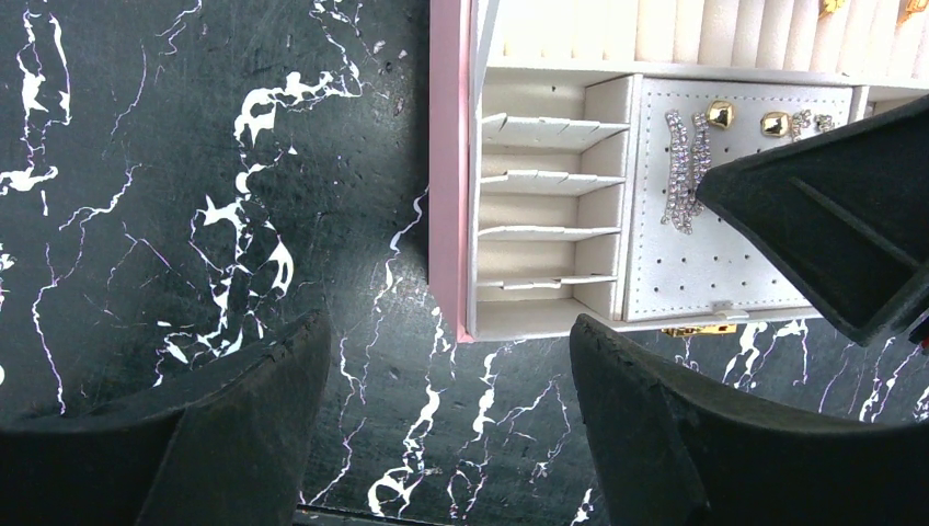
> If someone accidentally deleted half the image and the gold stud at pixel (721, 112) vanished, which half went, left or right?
right
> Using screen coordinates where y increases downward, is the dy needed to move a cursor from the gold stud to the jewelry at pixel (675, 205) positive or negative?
positive
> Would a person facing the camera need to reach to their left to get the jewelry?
yes
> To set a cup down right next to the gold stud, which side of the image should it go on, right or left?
right
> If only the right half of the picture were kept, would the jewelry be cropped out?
no
